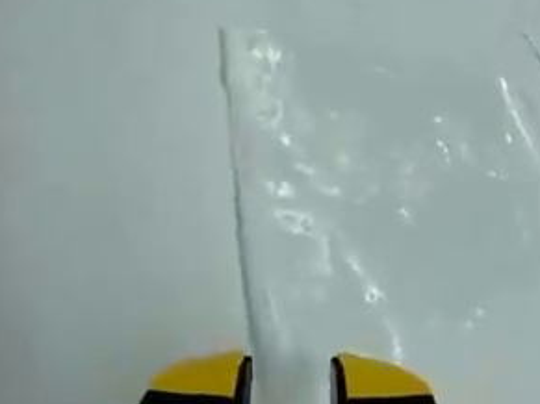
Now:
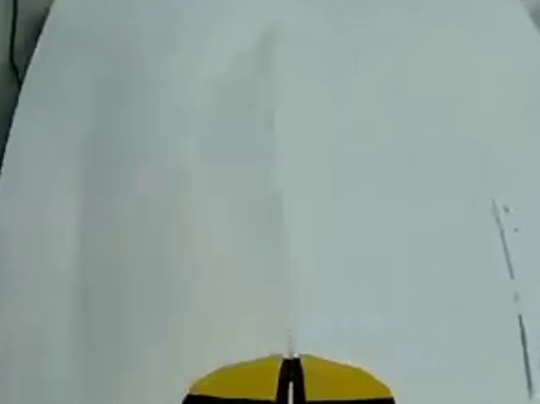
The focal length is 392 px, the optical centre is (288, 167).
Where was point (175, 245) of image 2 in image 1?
[58, 56]
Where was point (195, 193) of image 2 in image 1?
out of view
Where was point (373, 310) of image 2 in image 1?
[428, 151]
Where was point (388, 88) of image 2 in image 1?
out of view
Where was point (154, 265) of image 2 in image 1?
[19, 90]
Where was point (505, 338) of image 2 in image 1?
out of view
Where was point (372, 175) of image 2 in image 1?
out of view
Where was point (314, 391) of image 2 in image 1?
on the gripper
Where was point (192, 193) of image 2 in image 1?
out of view
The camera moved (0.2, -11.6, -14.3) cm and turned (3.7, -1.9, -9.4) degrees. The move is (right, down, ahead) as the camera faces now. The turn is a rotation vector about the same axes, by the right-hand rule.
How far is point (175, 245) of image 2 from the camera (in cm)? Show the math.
In image 1: (58, 56)
Lens distortion: too large to triangulate
Estimated depth ≈ 29.5 cm
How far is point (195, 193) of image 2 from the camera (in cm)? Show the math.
In image 1: out of view, so can't triangulate
Estimated depth ≈ 32.2 cm
